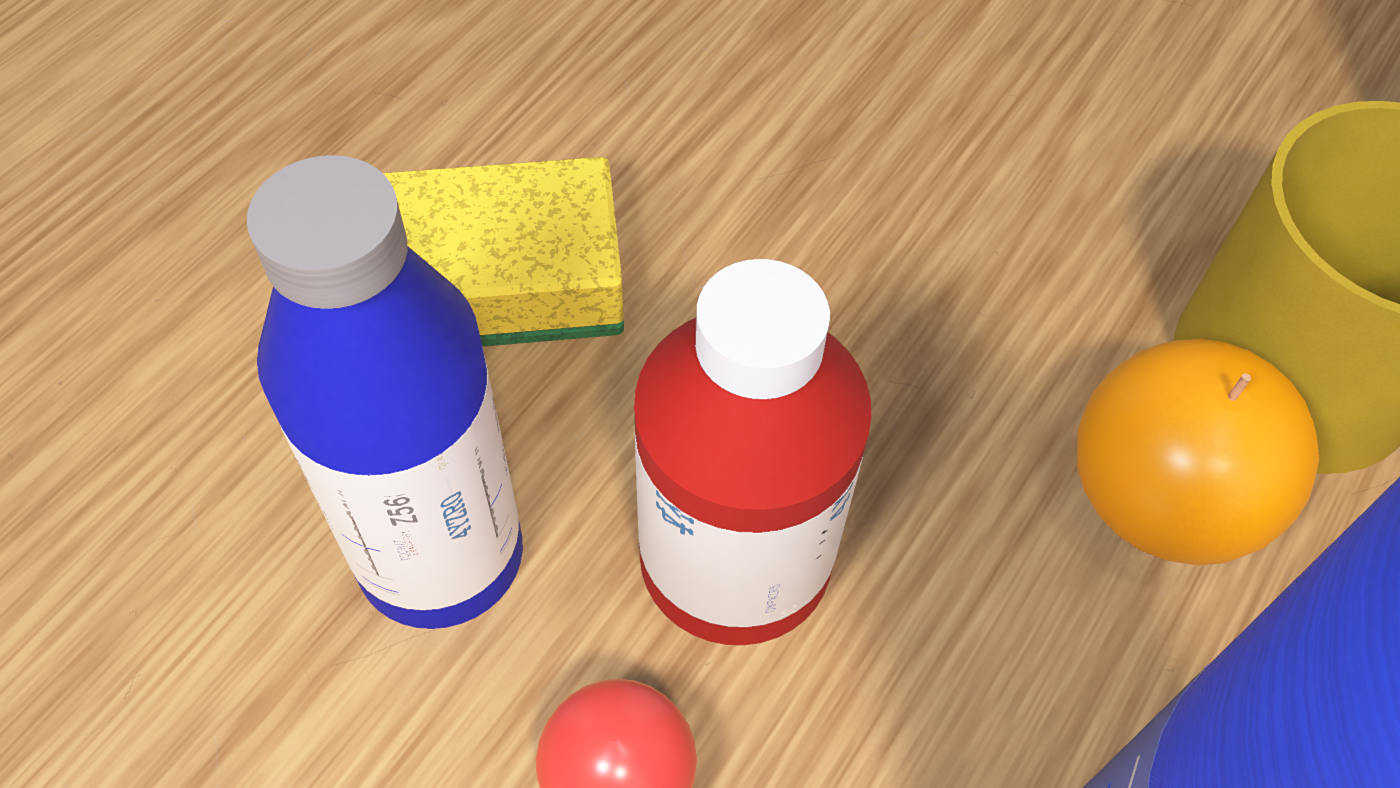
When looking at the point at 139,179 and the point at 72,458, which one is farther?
the point at 139,179

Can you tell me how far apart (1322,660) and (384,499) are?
0.221 meters

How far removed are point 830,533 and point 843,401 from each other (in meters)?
0.047

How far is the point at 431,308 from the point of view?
289 millimetres

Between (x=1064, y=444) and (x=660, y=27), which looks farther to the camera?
(x=660, y=27)

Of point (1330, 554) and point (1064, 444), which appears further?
point (1064, 444)

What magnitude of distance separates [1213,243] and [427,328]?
311 millimetres

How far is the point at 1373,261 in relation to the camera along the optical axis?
1.450ft

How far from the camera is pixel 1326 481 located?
422 mm

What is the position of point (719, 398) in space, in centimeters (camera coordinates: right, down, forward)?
(0.5, 0.1, 30.2)

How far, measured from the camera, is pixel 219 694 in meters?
0.376

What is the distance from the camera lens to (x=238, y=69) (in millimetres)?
507

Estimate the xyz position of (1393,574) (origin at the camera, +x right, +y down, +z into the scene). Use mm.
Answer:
(78, 20, 146)

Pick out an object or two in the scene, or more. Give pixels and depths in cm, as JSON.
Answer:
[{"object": "ball", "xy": [616, 740], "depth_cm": 32.9}, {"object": "sponge", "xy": [521, 245], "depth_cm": 42.6}]

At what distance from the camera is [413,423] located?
0.965ft

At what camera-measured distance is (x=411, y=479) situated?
0.311 meters

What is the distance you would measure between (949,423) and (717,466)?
0.476 ft

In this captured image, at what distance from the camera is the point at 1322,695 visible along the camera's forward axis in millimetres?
154
